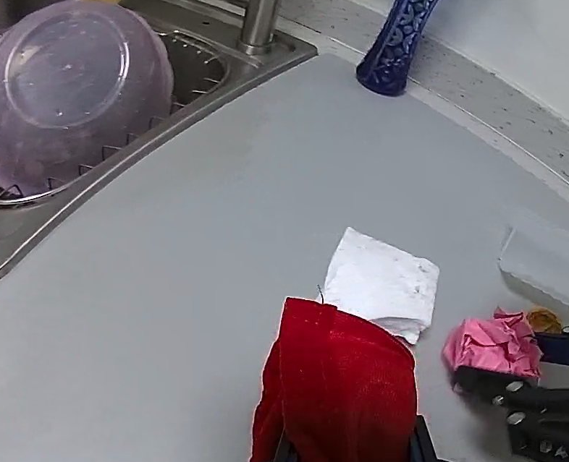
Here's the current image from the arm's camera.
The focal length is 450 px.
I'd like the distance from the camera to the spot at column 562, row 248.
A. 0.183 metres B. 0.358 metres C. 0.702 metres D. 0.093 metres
B
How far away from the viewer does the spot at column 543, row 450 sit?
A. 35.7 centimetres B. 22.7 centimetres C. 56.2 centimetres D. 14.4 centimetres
D
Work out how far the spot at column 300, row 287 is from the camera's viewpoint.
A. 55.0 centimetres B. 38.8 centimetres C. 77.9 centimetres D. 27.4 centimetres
D
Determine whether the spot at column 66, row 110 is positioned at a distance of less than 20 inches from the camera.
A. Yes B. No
A
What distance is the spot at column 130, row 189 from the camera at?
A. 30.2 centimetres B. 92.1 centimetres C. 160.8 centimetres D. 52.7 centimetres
A
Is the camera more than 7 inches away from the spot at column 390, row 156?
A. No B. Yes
B
